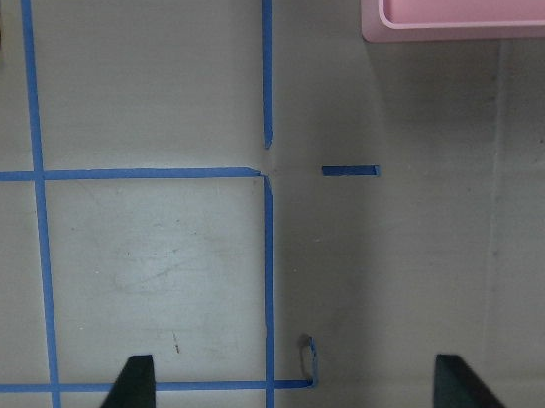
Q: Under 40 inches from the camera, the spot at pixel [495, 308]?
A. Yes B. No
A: A. Yes
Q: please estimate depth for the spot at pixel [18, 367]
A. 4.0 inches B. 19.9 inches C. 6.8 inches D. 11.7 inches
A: B. 19.9 inches
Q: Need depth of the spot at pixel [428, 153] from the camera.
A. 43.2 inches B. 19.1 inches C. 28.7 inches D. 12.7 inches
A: B. 19.1 inches
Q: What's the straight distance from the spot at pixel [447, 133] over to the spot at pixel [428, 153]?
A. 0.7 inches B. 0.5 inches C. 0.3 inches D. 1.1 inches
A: D. 1.1 inches
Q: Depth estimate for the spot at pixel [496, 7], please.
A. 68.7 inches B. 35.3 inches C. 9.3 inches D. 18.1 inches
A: D. 18.1 inches
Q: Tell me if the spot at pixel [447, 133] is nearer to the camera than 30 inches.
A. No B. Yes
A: B. Yes
